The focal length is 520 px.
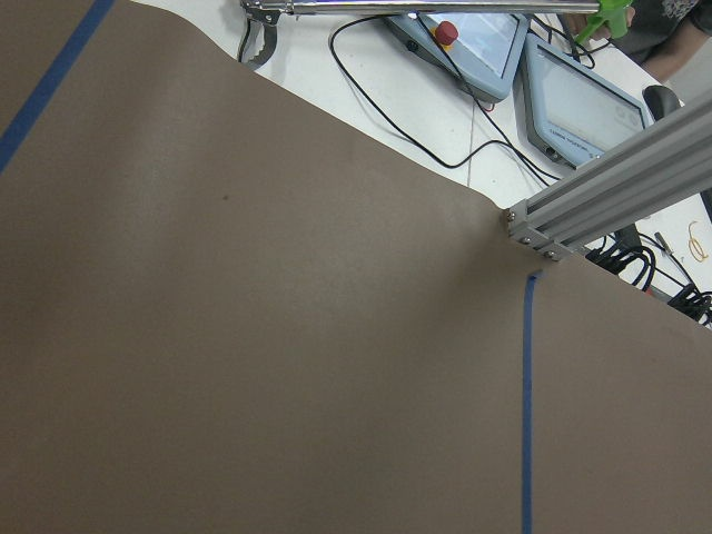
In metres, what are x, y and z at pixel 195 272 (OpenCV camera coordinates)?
(-0.097, 0.001, 0.312)

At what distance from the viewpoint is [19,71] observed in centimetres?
30.2

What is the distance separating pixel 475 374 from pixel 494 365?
0.075ft

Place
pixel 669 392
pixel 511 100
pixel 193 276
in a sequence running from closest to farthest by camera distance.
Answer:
pixel 193 276
pixel 669 392
pixel 511 100

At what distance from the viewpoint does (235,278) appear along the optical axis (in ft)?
1.065

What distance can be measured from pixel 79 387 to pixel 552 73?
803mm

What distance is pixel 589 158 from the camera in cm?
76.8

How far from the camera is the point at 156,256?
304 mm

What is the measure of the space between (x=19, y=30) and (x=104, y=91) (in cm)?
5.8

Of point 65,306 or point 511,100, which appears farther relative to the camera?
point 511,100

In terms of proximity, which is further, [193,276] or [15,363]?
[193,276]

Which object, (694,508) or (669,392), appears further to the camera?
(669,392)

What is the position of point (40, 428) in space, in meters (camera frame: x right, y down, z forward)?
(-0.150, 0.075, 0.244)

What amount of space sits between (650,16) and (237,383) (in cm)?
139.1

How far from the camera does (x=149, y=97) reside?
13.37 inches

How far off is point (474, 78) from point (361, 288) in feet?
1.470

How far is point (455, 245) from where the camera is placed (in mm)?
438

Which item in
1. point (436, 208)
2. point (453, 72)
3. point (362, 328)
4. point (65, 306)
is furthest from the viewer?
point (453, 72)

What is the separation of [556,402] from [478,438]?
0.314 feet

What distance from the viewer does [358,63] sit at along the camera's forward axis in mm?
628

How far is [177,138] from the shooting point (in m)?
0.339

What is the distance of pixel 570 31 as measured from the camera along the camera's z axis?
0.942 m

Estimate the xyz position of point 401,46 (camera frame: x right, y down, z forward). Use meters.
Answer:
(0.059, -0.297, 0.686)
